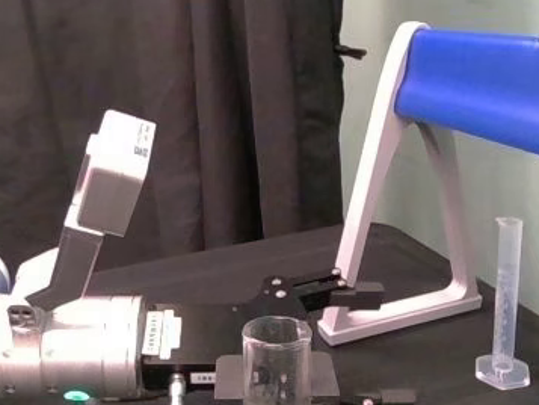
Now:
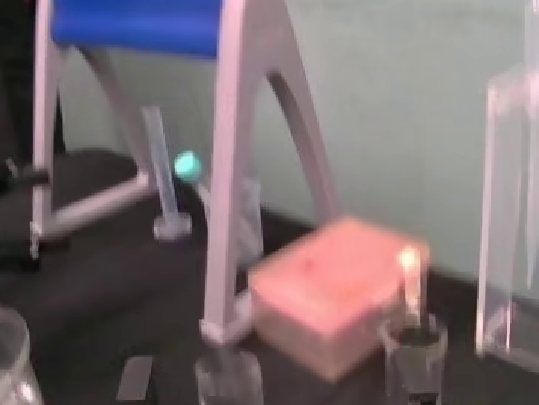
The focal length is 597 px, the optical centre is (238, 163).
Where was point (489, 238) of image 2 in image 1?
out of view
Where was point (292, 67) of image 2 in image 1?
out of view
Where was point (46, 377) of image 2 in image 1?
out of view
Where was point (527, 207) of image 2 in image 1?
out of view
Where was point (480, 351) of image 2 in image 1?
out of view
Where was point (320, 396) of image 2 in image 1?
out of view
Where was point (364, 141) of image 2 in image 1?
out of view
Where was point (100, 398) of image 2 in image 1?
out of view
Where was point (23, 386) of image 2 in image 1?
out of view
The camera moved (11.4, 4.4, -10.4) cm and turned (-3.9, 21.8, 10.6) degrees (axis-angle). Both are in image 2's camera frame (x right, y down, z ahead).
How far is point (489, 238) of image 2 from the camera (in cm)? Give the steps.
In image 1: out of view, so can't triangulate
Estimated depth ≈ 38.8 cm
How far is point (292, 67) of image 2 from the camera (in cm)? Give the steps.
In image 1: out of view, so can't triangulate
Estimated depth ≈ 44.0 cm
